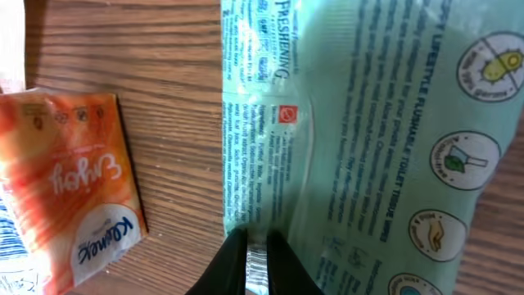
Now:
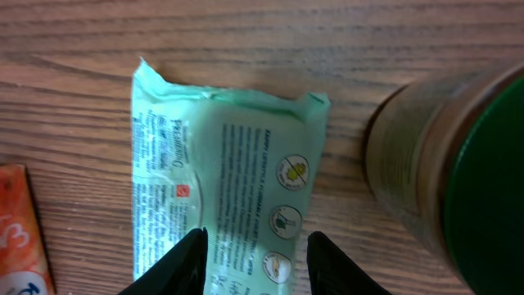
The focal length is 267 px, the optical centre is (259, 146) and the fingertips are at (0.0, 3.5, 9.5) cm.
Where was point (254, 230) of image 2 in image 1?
[398, 175]
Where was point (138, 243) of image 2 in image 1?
[230, 182]
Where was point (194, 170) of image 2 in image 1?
[306, 84]
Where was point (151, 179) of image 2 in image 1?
[247, 97]
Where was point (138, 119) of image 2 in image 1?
[230, 9]
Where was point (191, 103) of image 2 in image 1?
out of view
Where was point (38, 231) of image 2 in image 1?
[129, 166]
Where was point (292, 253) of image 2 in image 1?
[472, 214]
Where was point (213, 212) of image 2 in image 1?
[330, 147]
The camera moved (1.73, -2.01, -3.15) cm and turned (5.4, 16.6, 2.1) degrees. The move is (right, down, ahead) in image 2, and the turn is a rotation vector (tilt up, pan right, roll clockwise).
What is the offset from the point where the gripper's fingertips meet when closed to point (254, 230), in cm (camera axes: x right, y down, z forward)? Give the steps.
Same point in image 1: (398, 175)
Lens distortion: small
Without the rotation = (398, 175) rotated by (-5.4, -16.6, -2.1) degrees = (313, 193)
Parallax in x = 313 − 254 = 59 px
Pixels from centre = 313 − 259 = 54 px
Depth = (focal length × move right − pixels from centre × move ahead) / parallax = (267 × 1.73 − 54 × (-3.15)) / 59 = (461.91 − (-170.1)) / 59 = 632.01 / 59 = 10.7 cm
Right of the camera = (x − centre x) × depth / focal length = (254 − 259) × 10.7 / 267 = -0.2 cm
Down from the camera = (y − centre y) × depth / focal length = (230 − 146) × 10.7 / 267 = 3.4 cm
From the fingertips = (right, down, depth) − fingertips = (-0.2, 3.4, 10.7) − (0.0, 3.5, 9.5) = (-0.2, -0.1, 1.2) cm
Would the fingertips close on that exact spot? maybe
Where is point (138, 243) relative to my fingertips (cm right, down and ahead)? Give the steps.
Same point in image 1: (230, 182)
Lens distortion: small
Without the rotation = (230, 182) rotated by (-5.4, -16.6, -2.1) degrees = (147, 215)
Parallax in y = 215 − 243 = -28 px
Pixels from centre = 215 − 146 = 69 px
Depth = (focal length × move down − pixels from centre × move ahead) / parallax = (267 × (-2.01) − 69 × (-3.15)) / (-28) = (-536.67 − (-217.35)) / (-28) = -319.32 / (-28) = 11.4 cm
Right of the camera = (x − centre x) × depth / focal length = (138 − 259) × 11.4 / 267 = -5.2 cm
Down from the camera = (y − centre y) × depth / focal length = (243 − 146) × 11.4 / 267 = 4.1 cm
From the fingertips = (right, down, depth) − fingertips = (-5.2, 4.1, 11.4) − (0.0, 3.5, 9.5) = (-5.2, 0.6, 1.9) cm
Would the fingertips close on that exact spot? no
